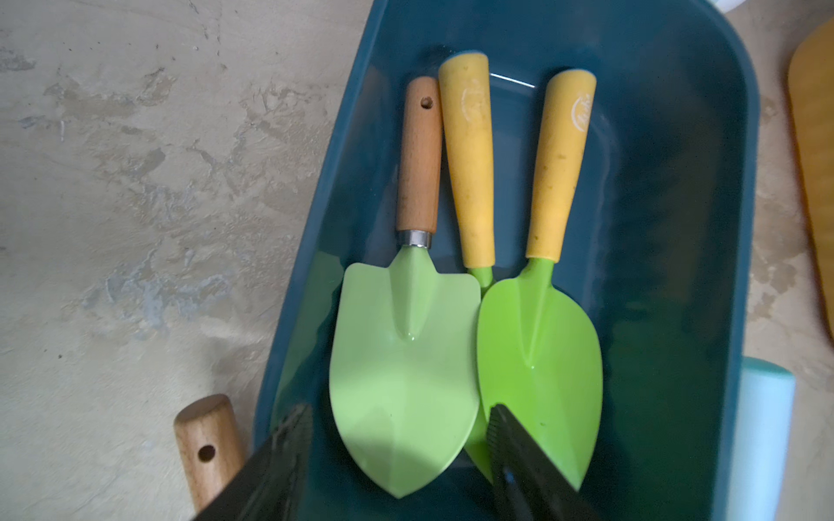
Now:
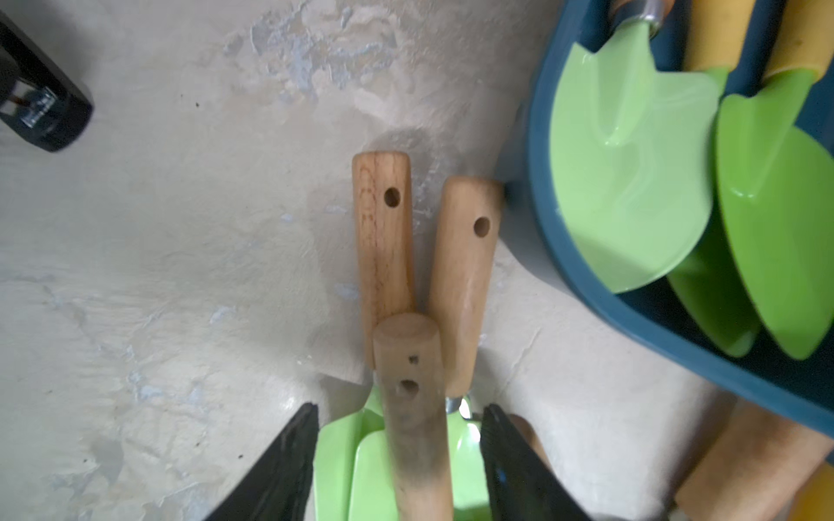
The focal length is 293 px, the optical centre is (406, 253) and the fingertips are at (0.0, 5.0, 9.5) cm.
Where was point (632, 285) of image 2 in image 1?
[423, 481]
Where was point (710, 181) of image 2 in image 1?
[478, 369]
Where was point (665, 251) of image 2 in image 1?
[447, 444]
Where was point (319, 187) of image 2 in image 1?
[175, 411]
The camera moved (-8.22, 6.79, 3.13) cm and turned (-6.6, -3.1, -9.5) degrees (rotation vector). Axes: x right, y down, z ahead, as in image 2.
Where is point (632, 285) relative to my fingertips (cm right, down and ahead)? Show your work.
Same point in image 1: (423, 481)
Lens distortion: small
Corrected for the turn = (423, 481) rotated by (6.6, 3.1, 9.5) degrees = (405, 432)
Shift in x = 405 − 632 = -227 px
Pixels from centre = 405 − 406 = -1 px
Depth = (focal length × move right − pixels from centre × move ahead) ÷ shift = (293 × (-8.22) − (-1) × 3.13) ÷ (-227) = (-2408.46 − (-3.13)) ÷ (-227) = -2405.33 ÷ (-227) = 10.6 cm
Right of the camera = (x − centre x) × depth ÷ focal length = (632 − 406) × 10.6 ÷ 293 = 8.2 cm
Down from the camera = (y − centre y) × depth ÷ focal length = (285 − 253) × 10.6 ÷ 293 = 1.2 cm
Offset = (right, down, depth) − fingertips = (8.2, 1.2, 10.6) − (0.0, 5.0, 9.5) = (8.2, -3.8, 1.1) cm
Between the fingers? no
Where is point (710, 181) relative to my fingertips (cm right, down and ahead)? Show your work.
Same point in image 1: (478, 369)
Lens distortion: small
Corrected for the turn = (478, 369) rotated by (6.6, 3.1, 9.5) degrees = (475, 344)
Shift in x = 475 − 710 = -235 px
Pixels from centre = 475 − 406 = 69 px
Depth = (focal length × move right − pixels from centre × move ahead) ÷ shift = (293 × (-8.22) − 69 × 3.13) ÷ (-235) = (-2408.46 − 215.97) ÷ (-235) = -2624.43 ÷ (-235) = 11.2 cm
Right of the camera ≈ 11.7 cm
Down from the camera ≈ -2.6 cm
Offset = (right, down, depth) − fingertips = (11.7, -2.6, 11.2) − (0.0, 5.0, 9.5) = (11.7, -7.6, 1.7) cm
Between the fingers? no
